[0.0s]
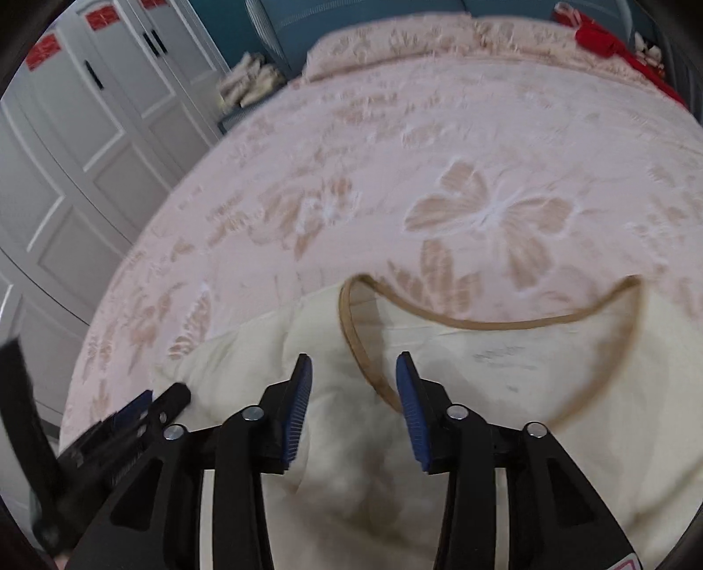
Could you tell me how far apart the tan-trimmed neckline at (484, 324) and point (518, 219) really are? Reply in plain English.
The actual distance between the tan-trimmed neckline at (484, 324) and point (518, 219) is close to 10.0cm.
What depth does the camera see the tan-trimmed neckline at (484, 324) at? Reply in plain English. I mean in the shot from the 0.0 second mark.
The range from the camera to the tan-trimmed neckline at (484, 324) is 15.2cm.
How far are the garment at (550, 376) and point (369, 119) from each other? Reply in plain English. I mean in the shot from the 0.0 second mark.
Straight-line distance, the garment at (550, 376) to point (369, 119): 42.4cm.
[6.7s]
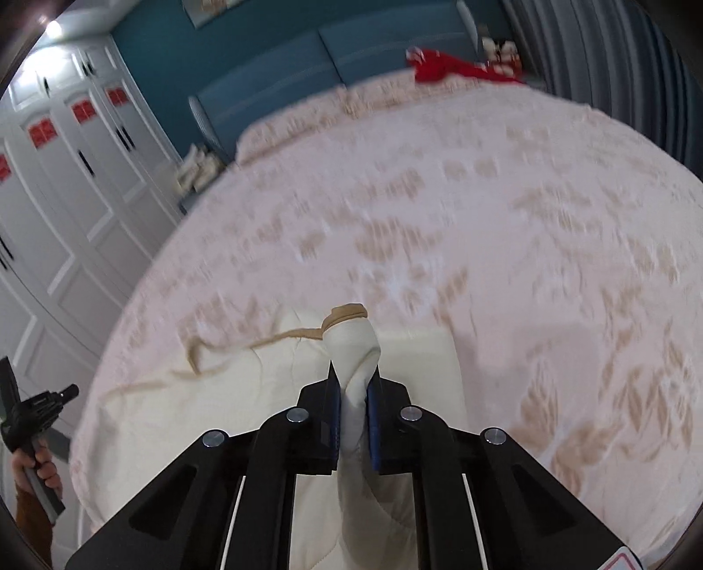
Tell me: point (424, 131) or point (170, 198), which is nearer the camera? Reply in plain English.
Point (424, 131) and point (170, 198) differ in depth, and the closer of them is point (424, 131).
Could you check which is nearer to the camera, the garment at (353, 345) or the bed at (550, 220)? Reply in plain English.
Weighing the garment at (353, 345) against the bed at (550, 220) for camera distance, the nearer is the garment.
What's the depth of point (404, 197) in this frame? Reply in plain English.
The photo places point (404, 197) at a depth of 45.1cm.
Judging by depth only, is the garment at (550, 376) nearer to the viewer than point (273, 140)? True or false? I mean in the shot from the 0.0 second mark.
true
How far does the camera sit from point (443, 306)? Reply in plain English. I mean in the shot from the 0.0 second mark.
Point (443, 306) has a depth from the camera of 17.0cm.
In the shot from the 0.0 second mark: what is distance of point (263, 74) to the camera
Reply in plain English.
The distance between the lens and point (263, 74) is 101.4cm.
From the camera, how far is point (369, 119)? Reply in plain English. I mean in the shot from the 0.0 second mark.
Point (369, 119) has a depth from the camera of 37.5cm.
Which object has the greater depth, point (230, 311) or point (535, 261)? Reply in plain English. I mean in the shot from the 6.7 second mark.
In terms of distance to the camera, between point (230, 311) and point (535, 261) the larger belongs to point (230, 311).
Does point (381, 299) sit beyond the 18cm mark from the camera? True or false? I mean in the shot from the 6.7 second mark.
true
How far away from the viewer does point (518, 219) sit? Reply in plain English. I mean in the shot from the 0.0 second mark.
The estimated depth of point (518, 219) from the camera is 18.5cm.
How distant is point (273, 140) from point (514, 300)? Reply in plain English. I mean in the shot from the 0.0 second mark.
The segment joining point (514, 300) and point (273, 140) has a length of 51.0cm.
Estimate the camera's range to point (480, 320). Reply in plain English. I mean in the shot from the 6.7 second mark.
The depth at point (480, 320) is 24.8cm.
